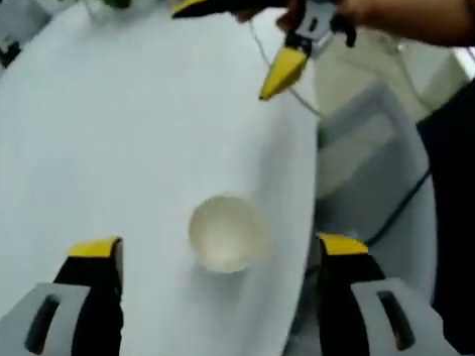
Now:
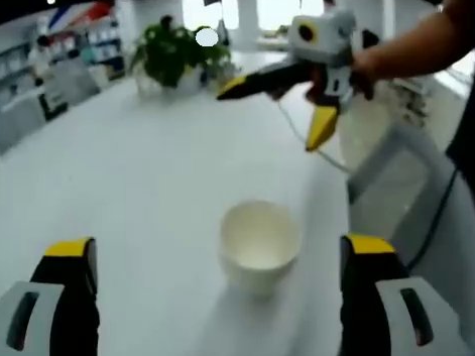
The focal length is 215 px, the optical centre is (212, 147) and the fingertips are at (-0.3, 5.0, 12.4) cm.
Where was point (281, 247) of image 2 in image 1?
[247, 242]
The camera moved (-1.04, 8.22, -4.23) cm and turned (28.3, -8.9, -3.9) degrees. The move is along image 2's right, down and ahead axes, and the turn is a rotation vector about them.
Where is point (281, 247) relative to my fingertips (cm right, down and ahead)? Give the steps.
Same point in image 1: (247, 242)
Lens distortion: noticeable, but triangulation still works here
With the camera's turn undone = (247, 242) rotated by (-28.3, 8.9, 3.9) degrees = (296, 441)
Disparity in y = 441 - 247 = 194 px
Pixels from centre = 441 - 147 = 294 px
Depth = (focal length × move down - pixels from centre × move ahead) / disparity = (215 × 8.22 - 294 × (-4.23)) / 194 = (1767.3 - (-1243.62)) / 194 = 3010.92 / 194 = 15.5 cm
Right of the camera ≈ 5.7 cm
Down from the camera ≈ 8.1 cm
From the fingertips = (right, down, depth) - fingertips = (5.7, 8.1, 15.5) - (-0.3, 5.0, 12.4) = (6.0, 3.1, 3.1) cm
Would closing now pinch that exact spot? no
